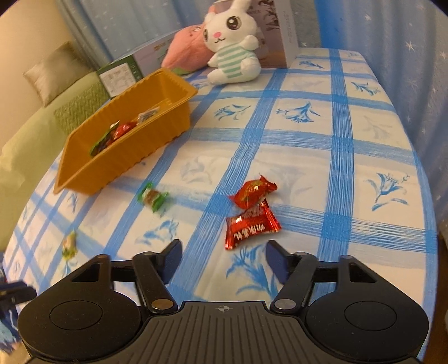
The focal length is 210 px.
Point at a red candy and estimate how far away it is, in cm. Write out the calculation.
Location: (257, 220)
Endpoints: (225, 238), (273, 214)
Apparent size = √((273 - 225)² + (238 - 214)²) = 54 px
Real size ≈ 5.0 cm
Distance = focal length · real size / apparent size = 210 · 5.0 / 54 = 19.4 cm
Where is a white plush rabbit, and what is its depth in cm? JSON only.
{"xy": [229, 30], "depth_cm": 29.7}
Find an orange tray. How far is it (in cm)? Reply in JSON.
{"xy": [83, 173], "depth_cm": 26.1}
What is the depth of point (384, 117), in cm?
22.5
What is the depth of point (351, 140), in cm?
22.1
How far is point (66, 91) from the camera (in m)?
1.009
